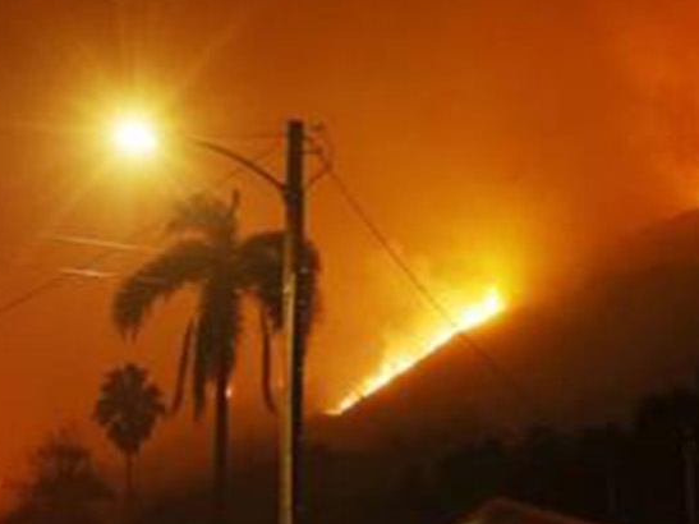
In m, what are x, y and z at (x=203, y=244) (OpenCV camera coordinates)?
(-3.94, -0.46, 41.11)

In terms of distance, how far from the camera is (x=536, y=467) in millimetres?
75942

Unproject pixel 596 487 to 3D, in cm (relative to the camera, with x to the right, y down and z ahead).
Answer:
(880, 807, 5455)

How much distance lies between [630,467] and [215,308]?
81.2 feet

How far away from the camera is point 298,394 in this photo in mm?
20736

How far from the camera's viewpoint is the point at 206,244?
135ft

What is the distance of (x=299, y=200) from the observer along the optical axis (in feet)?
70.3

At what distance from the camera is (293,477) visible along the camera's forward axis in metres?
19.8

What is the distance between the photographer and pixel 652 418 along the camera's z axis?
6752 centimetres

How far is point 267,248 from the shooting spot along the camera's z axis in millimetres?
40776

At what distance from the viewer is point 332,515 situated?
65476mm

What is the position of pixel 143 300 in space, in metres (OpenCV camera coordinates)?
(-5.58, 1.06, 41.21)

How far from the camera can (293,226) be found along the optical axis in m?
21.2
